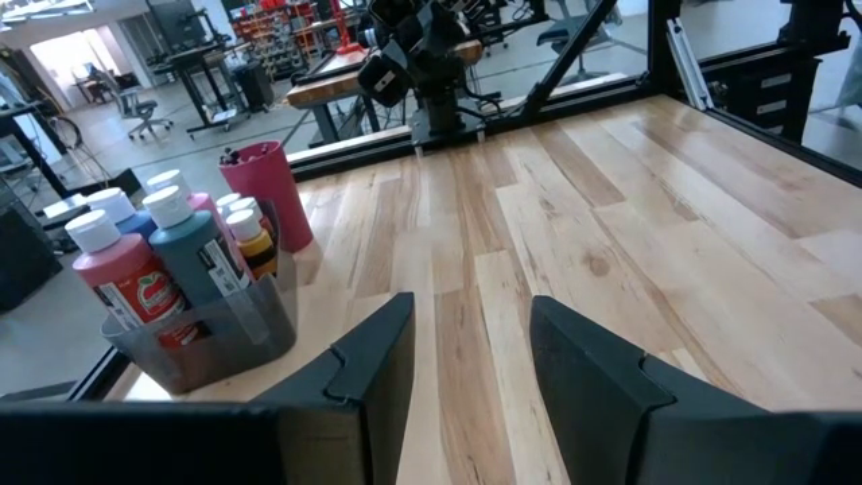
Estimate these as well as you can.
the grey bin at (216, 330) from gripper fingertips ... 31.8 centimeters.
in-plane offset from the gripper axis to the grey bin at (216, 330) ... Left: 19.1 centimeters, then down: 13.3 centimeters.
